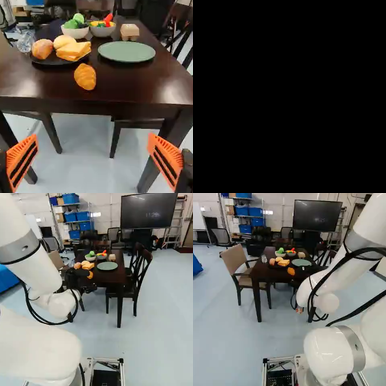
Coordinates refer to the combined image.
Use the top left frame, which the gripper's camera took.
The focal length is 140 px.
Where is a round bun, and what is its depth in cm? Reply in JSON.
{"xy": [42, 48], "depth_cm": 57.1}
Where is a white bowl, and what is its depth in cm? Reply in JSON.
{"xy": [76, 34], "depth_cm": 77.4}
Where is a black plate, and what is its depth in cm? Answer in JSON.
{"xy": [51, 63], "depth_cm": 54.0}
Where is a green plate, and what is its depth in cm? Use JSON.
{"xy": [128, 52], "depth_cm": 63.0}
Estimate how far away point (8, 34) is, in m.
3.579
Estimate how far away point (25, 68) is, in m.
0.528
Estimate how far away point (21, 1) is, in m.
3.272
